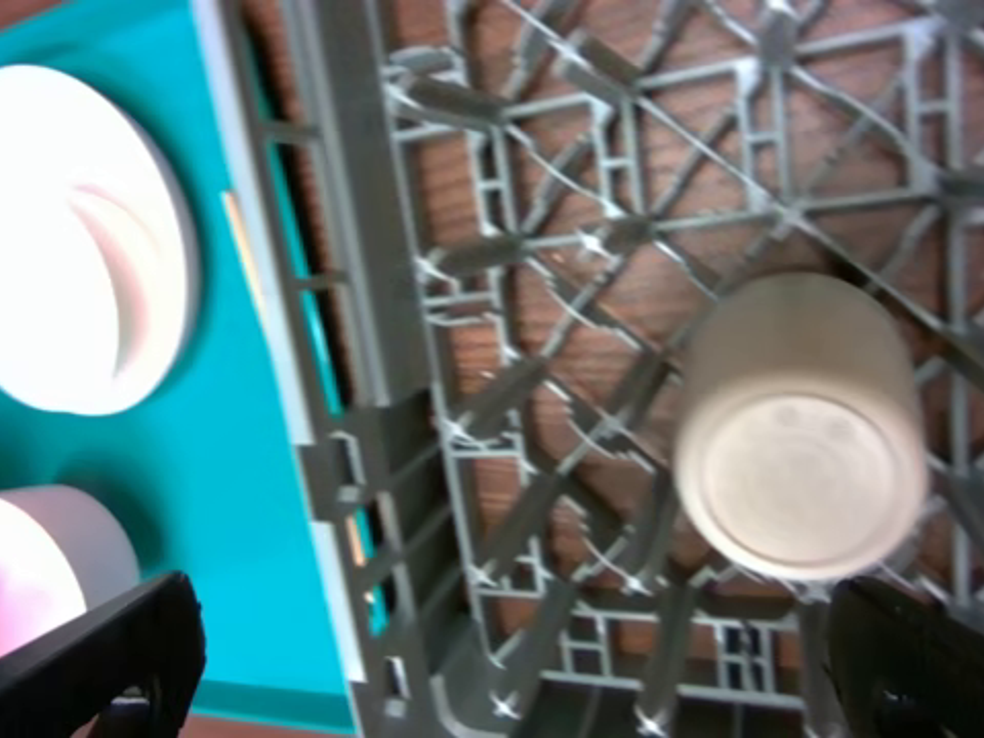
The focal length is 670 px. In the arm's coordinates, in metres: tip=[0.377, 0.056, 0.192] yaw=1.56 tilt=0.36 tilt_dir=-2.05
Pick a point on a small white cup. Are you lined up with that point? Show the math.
Small white cup: at (800, 447)
Spot straight below the gripper: (659, 349)
Error right in the picture ≈ 0.043 m
Error up in the picture ≈ -0.001 m
Picture right, in the arm's axes = (cos(yaw), sin(yaw)) = (cos(1.56), sin(1.56)) = (0.011, 1.000)
Picture up, in the arm's axes = (-sin(yaw), cos(yaw)) = (-1.000, 0.011)
Move = error right × picture right + error up × picture up = 0.043 × (0.011, 1.000) + (-0.001) × (-1.000, 0.011) = (0.001, 0.043) m
Goal = tip + move = (0.377, 0.056) + (0.001, 0.043) = (0.378, 0.099) m
Length of the move = √(0.001² + 0.043²) = 0.043 m
Lined up (within 0.02 m)? 0.043 ≥ 0.02, so no
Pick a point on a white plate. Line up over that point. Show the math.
White plate: at (62, 150)
Spot straight below the gripper: (659, 349)
Error right in the picture ≈ -0.296 m
Error up in the picture ≈ 0.075 m
Picture right, in the arm's axes = (cos(yaw), sin(yaw)) = (cos(1.56), sin(1.56)) = (0.011, 1.000)
Picture up, in the arm's axes = (-sin(yaw), cos(yaw)) = (-1.000, 0.011)
Move = error right × picture right + error up × picture up = -0.296 × (0.011, 1.000) + 0.075 × (-1.000, 0.011) = (-0.078, -0.295) m
Goal = tip + move = (0.377, 0.056) + (-0.078, -0.295) = (0.299, -0.239) m
Length of the move = √((-0.078)² + (-0.295)²) = 0.305 m
Lined up to begin with (within 0.02 m)? 0.305 ≥ 0.02, so no
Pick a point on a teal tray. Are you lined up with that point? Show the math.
Teal tray: at (185, 462)
Spot straight below the gripper: (659, 349)
Error right in the picture ≈ -0.274 m
Error up in the picture ≈ -0.100 m
Picture right, in the arm's axes = (cos(yaw), sin(yaw)) = (cos(1.56), sin(1.56)) = (0.011, 1.000)
Picture up, in the arm's axes = (-sin(yaw), cos(yaw)) = (-1.000, 0.011)
Move = error right × picture right + error up × picture up = -0.274 × (0.011, 1.000) + (-0.100) × (-1.000, 0.011) = (0.097, -0.275) m
Goal = tip + move = (0.377, 0.056) + (0.097, -0.275) = (0.474, -0.219) m
Length of the move = √(0.097² + (-0.275)²) = 0.292 m
Lined up (within 0.02 m)? 0.292 ≥ 0.02, so no
